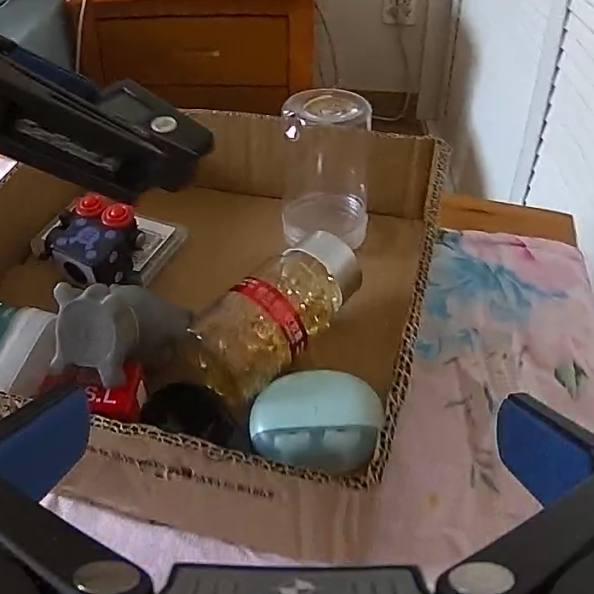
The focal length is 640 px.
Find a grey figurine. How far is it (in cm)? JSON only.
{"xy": [106, 325], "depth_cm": 26.2}
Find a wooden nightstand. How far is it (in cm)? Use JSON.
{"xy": [210, 33], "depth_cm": 114.5}
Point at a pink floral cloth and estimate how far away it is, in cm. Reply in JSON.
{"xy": [509, 318], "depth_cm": 35.8}
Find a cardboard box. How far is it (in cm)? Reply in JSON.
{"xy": [187, 483], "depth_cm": 22.2}
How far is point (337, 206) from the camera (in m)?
0.379
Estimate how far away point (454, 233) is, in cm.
42.1
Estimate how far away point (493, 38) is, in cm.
110.2
